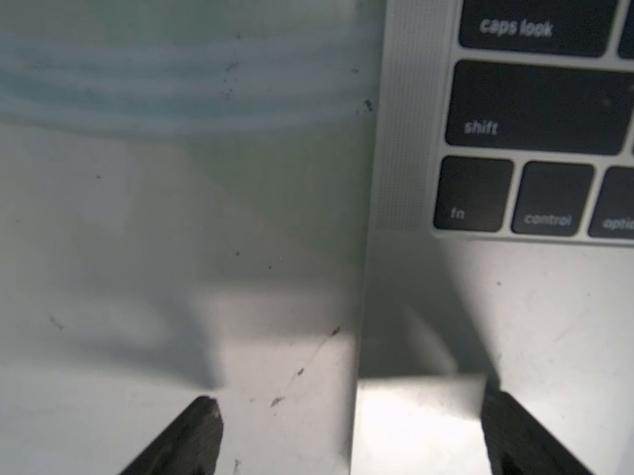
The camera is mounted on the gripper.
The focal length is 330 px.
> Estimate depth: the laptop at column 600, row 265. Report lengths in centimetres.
Around 8.2 cm.
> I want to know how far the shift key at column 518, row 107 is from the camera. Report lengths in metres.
Around 0.070 m.
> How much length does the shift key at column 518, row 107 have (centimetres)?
Around 3.8 cm.
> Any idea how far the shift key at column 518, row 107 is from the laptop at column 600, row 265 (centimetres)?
Around 4.4 cm.
